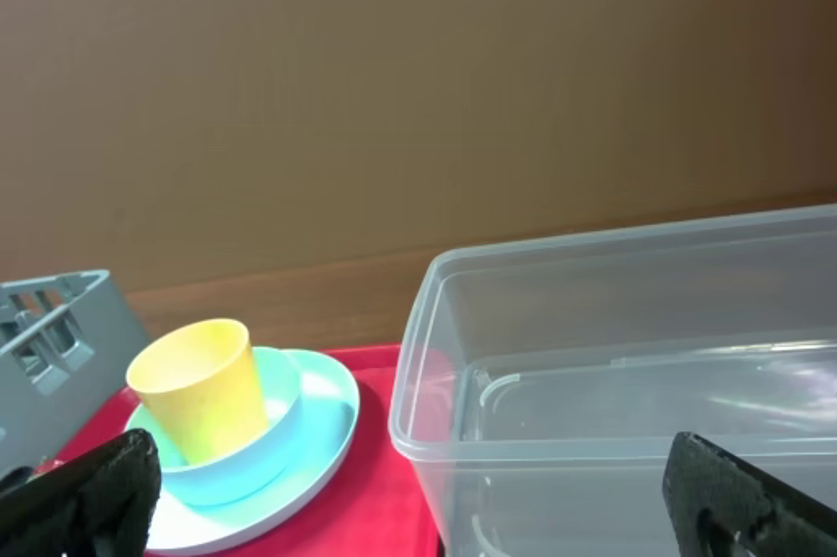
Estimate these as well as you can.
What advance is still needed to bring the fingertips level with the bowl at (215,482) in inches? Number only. 5.9
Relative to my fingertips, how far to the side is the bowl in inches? left 4.5
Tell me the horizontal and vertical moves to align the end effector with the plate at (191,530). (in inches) left 5.1, down 7.8
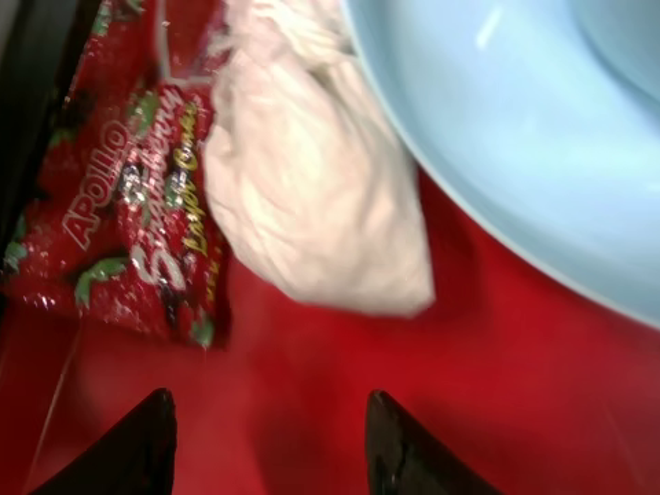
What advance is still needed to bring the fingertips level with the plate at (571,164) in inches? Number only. 0.9
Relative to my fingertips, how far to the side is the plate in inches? right 2.5
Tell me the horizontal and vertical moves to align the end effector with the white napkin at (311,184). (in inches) right 0.3, up 1.9
